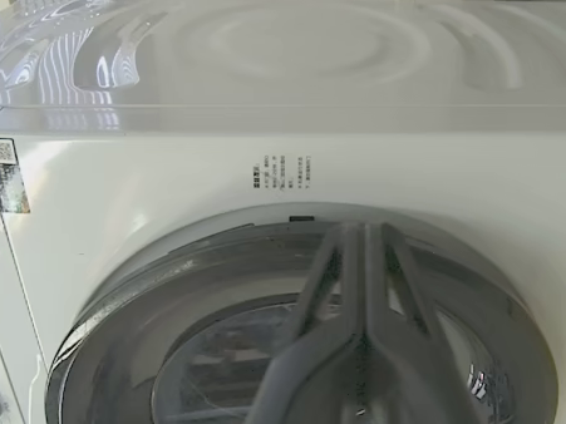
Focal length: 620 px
Can you tell how far the spot at pixel x=176, y=109 is from the camera?
[A] 485 mm
[B] 938 mm
[C] 1814 mm
Answer: [A]
If I'm looking through this camera, how far away is the spot at pixel x=536, y=136?
[A] 442 mm
[B] 720 mm
Answer: [A]
I need to know which of the spot at pixel x=350, y=210 and the spot at pixel x=158, y=395 is farther from the camera.
[A] the spot at pixel x=350, y=210
[B] the spot at pixel x=158, y=395
Answer: [B]
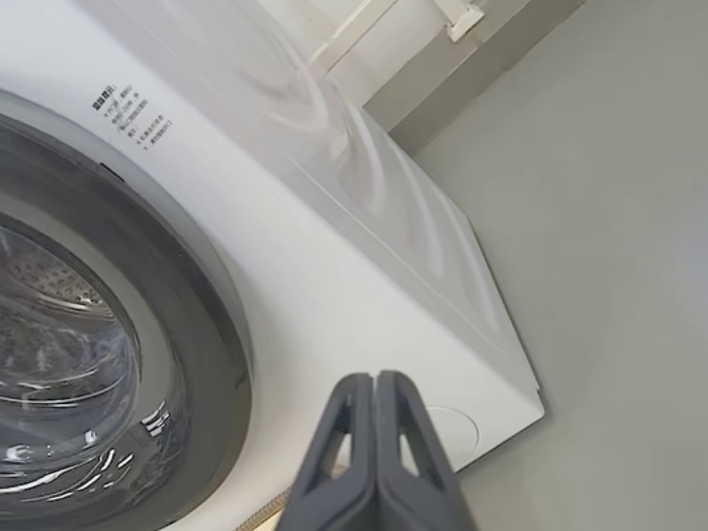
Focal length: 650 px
Can you tell how far the spot at pixel x=91, y=182 is from the camera?
[A] 633 mm
[B] 400 mm
Answer: [B]
If I'm looking through this camera, how far away is the spot at pixel x=562, y=15?
[A] 1658 mm
[B] 1080 mm
Answer: [B]
I need to know which of the spot at pixel x=132, y=511 and the spot at pixel x=625, y=153 is farther from the camera.
[A] the spot at pixel x=132, y=511
[B] the spot at pixel x=625, y=153
Answer: [B]
